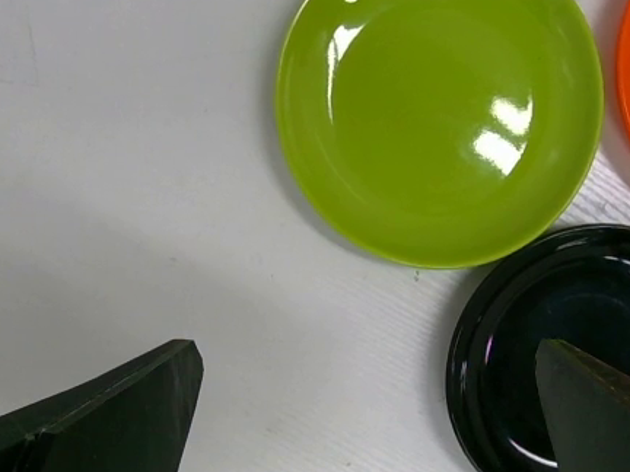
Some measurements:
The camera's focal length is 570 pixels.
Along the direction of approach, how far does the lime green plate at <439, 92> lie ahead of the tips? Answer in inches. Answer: ~6.2 inches
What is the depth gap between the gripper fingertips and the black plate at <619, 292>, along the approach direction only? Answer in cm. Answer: ~9.7 centimetres
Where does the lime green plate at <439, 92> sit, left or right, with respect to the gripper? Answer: right
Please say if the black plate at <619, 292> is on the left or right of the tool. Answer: right
